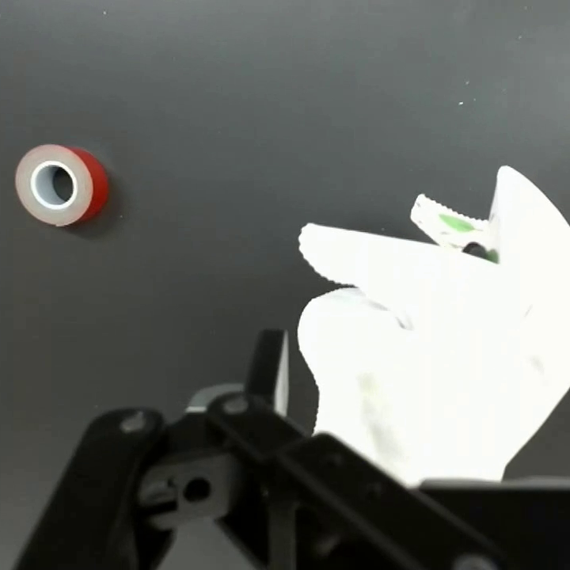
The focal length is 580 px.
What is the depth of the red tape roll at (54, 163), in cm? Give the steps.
Physical span ≈ 5.2 cm
Edges: (61, 146), (61, 226)
Span in the image = 226 - 146 = 80 px
Depth = focal length · physical span / span in the image = 580 · 5.2 / 80 = 37.7 cm
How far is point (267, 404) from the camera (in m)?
0.126
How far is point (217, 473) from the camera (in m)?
0.115
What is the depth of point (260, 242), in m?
0.407
